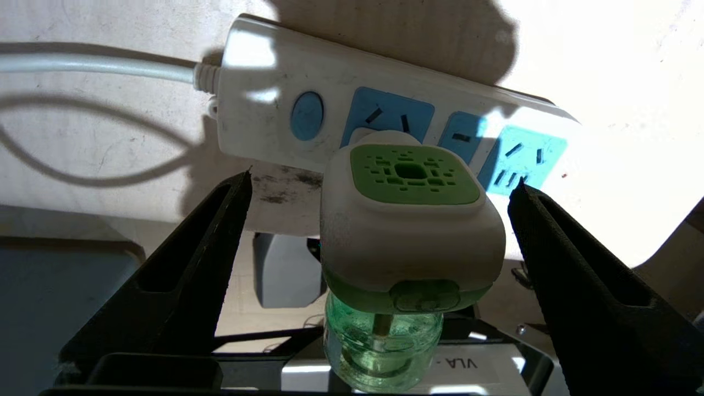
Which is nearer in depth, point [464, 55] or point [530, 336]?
point [464, 55]
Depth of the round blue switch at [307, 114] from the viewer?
14.7 cm
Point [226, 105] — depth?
14.4 cm
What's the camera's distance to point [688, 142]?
20.3 cm
